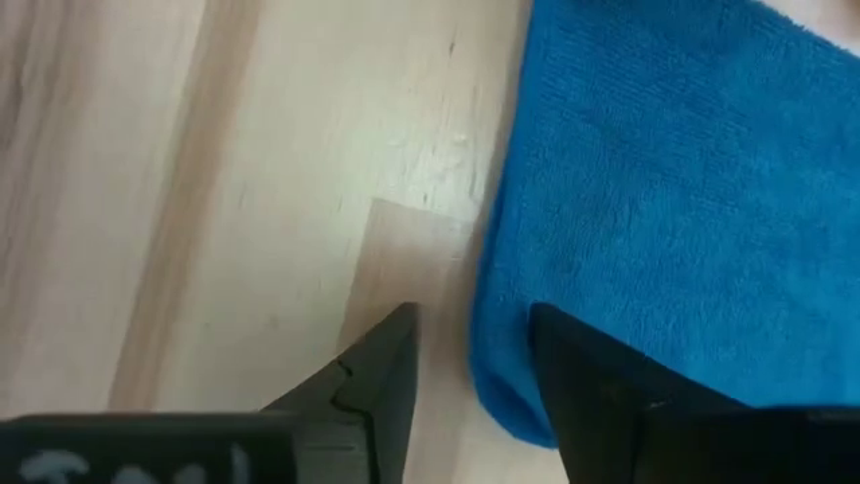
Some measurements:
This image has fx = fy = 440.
Lining my fingers up with the blue towel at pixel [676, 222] takes a sideways move of 6 cm right.
In the end effector's frame, the blue towel's up/down displacement from the approach line is 2 cm up.
The gripper's remaining advance to be level with the blue towel is 2 cm.
